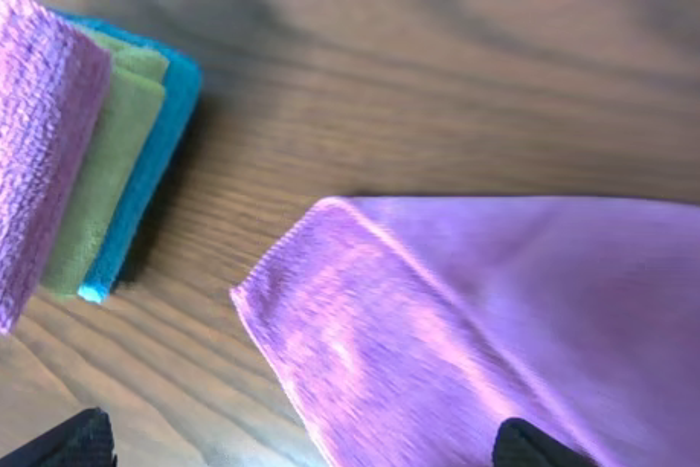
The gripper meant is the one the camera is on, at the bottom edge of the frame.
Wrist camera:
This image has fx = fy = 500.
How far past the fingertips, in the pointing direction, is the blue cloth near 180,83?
Still 19.5 cm.

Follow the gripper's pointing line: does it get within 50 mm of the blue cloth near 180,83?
Nope.

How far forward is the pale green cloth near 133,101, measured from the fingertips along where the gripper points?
15.5 cm from the fingertips.

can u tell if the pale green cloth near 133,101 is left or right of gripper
Left, I think.

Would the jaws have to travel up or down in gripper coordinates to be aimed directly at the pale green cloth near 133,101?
It's up.

